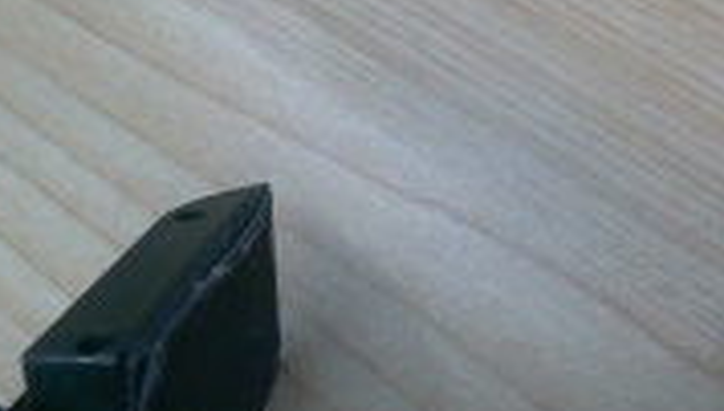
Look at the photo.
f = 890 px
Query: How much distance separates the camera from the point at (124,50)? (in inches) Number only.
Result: 5.3
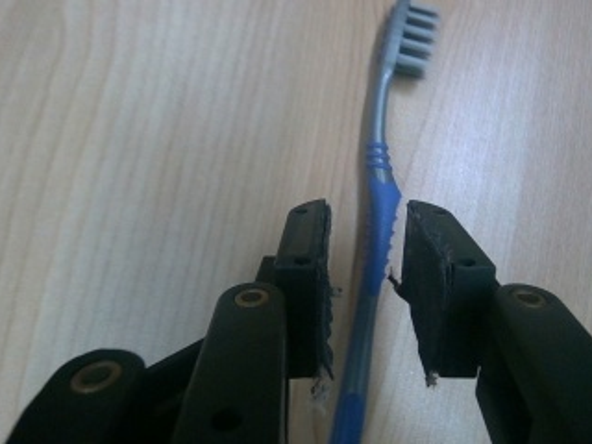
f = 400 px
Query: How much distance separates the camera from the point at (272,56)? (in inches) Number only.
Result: 5.9
